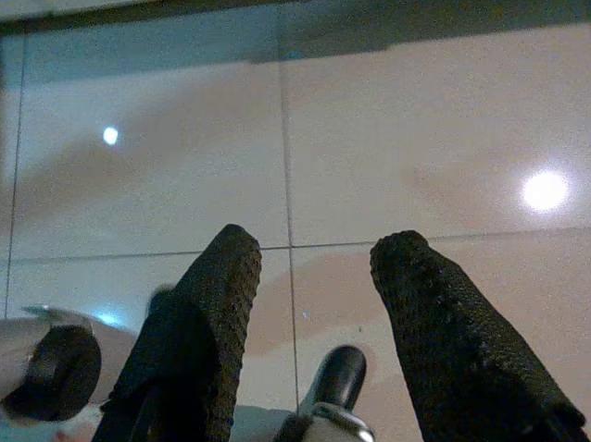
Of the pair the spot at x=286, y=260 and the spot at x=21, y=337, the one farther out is the spot at x=286, y=260.
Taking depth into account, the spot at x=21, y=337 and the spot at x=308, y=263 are 44.7 centimetres apart.
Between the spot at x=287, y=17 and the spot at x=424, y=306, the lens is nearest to the spot at x=424, y=306.
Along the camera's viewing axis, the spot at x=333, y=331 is 65.3 centimetres out.
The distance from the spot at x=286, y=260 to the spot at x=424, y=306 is 62.0 centimetres.
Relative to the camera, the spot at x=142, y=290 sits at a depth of 71.3 centimetres.
